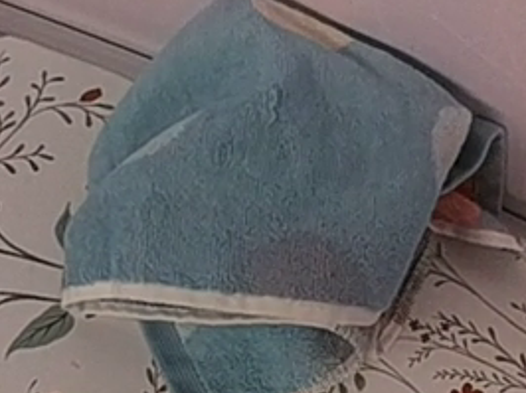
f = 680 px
- how wide would u say the light blue towel is
- 5.1 inches
- What's the depth of the light blue towel in this frame?
- 9.1 inches
